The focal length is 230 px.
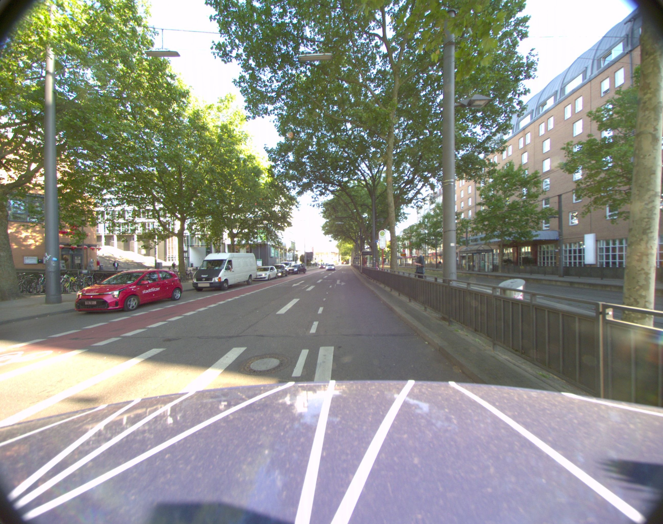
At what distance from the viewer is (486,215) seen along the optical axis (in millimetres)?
23660

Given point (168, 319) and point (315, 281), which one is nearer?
point (168, 319)

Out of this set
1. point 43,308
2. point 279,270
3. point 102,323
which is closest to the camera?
point 102,323

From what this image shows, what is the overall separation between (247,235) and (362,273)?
16666 mm

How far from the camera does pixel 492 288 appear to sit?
14517mm

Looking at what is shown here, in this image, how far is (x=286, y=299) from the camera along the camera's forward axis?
35.3 ft

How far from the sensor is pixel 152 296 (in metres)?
9.32

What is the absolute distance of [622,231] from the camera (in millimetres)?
24258

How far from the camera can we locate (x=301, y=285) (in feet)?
58.4

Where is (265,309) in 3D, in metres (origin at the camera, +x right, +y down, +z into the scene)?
(-2.48, 1.66, 8.63)

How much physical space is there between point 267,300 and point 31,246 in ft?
119

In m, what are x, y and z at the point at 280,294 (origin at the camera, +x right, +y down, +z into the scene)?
(-2.89, 1.65, 12.90)

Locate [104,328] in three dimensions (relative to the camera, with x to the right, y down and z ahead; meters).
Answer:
(-6.47, 1.82, 6.60)

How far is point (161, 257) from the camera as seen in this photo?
61.6 meters

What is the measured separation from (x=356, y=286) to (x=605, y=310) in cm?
1103

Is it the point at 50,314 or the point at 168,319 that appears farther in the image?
the point at 50,314

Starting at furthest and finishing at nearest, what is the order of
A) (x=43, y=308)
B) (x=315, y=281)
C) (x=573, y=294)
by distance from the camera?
(x=315, y=281), (x=573, y=294), (x=43, y=308)

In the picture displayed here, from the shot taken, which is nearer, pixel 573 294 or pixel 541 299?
pixel 541 299

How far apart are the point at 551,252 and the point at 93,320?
48.9 meters

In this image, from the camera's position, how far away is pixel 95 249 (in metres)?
31.7

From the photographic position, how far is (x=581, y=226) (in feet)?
93.2

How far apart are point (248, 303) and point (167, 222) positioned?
2065 centimetres

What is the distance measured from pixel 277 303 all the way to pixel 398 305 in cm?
494
